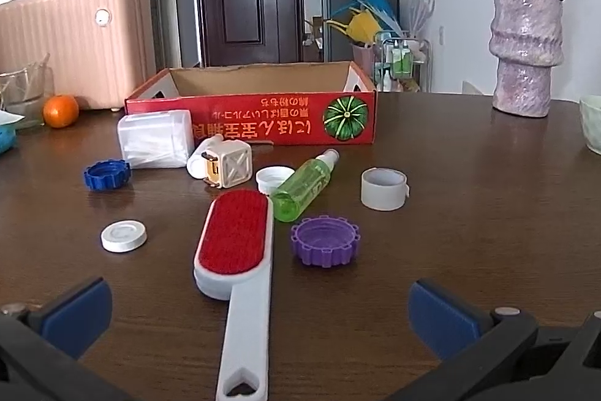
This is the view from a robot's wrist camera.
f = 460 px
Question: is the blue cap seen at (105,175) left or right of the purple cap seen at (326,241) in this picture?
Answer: left

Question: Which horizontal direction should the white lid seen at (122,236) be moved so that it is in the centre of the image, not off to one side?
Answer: right

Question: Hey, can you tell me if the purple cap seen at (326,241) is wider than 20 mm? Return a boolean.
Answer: True

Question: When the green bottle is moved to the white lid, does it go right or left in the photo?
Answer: left

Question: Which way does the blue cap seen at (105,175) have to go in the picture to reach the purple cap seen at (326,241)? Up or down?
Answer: down

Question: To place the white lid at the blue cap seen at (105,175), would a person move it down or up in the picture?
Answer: up

